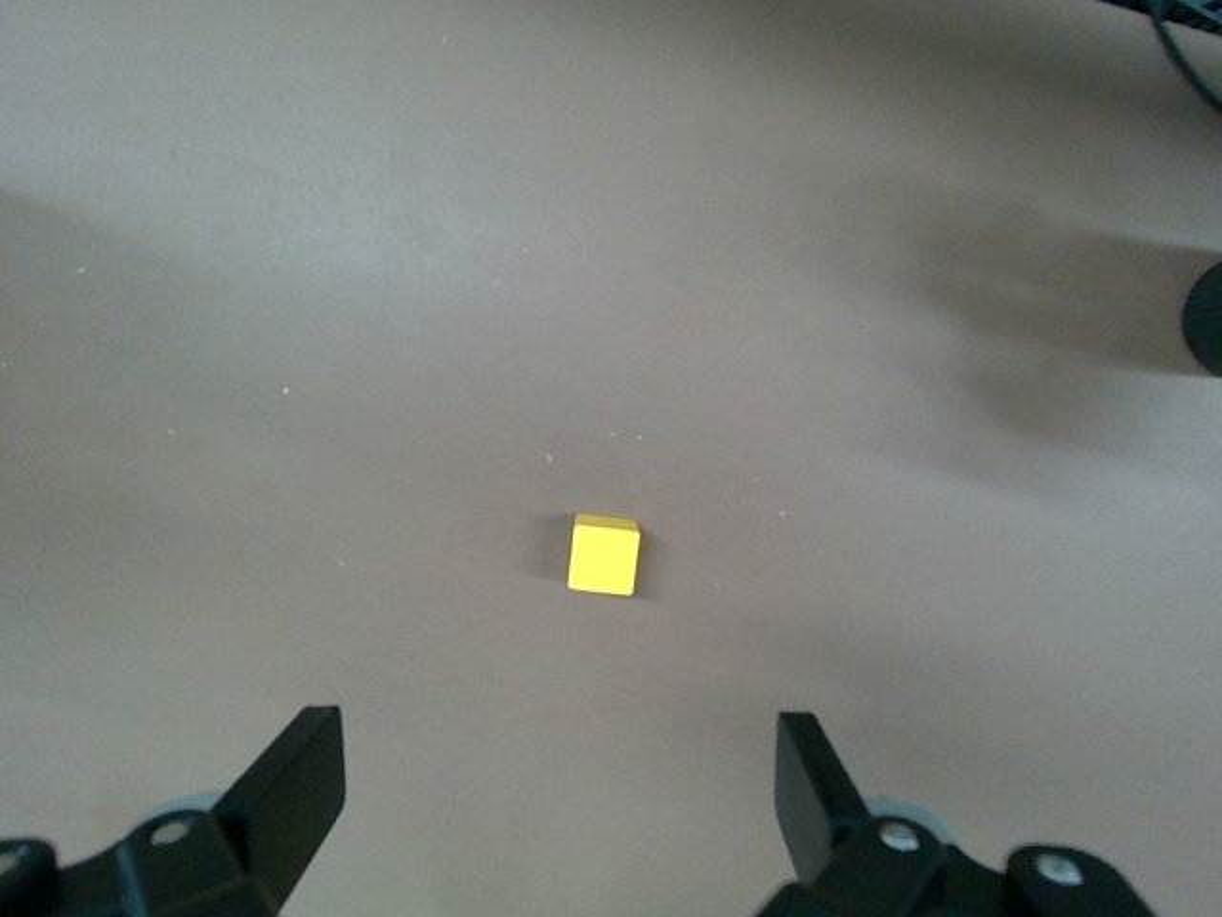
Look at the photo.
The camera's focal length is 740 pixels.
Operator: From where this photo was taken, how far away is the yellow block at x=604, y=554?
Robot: The depth is 55.8 cm.
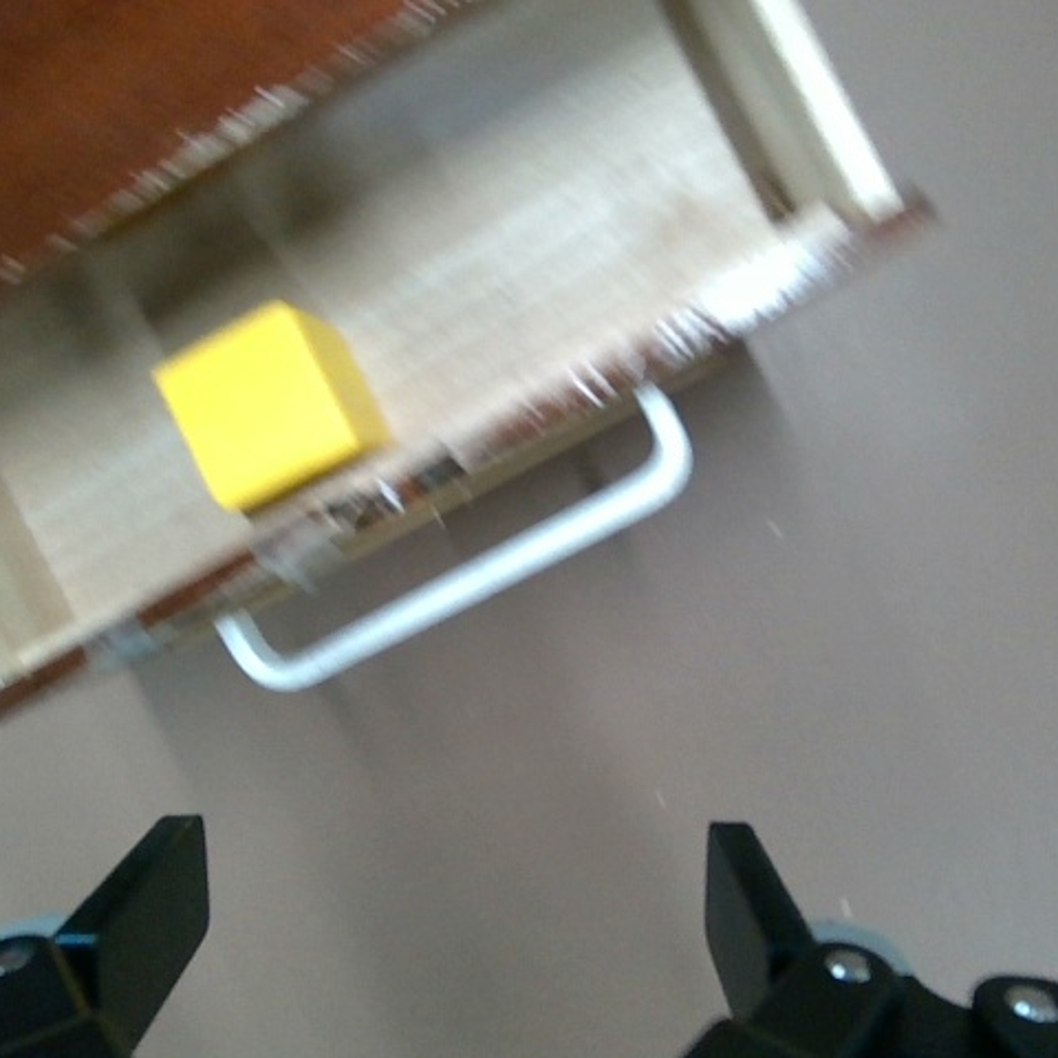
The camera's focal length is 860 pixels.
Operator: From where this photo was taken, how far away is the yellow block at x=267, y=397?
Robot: The depth is 26.1 cm.
